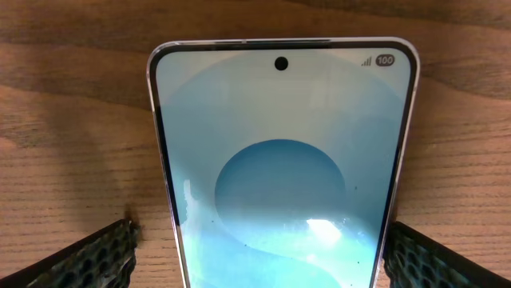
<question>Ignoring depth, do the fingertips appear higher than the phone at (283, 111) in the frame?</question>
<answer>no</answer>
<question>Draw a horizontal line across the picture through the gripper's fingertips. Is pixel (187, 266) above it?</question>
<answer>no</answer>
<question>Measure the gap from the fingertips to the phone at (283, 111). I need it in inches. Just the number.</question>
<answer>2.0</answer>
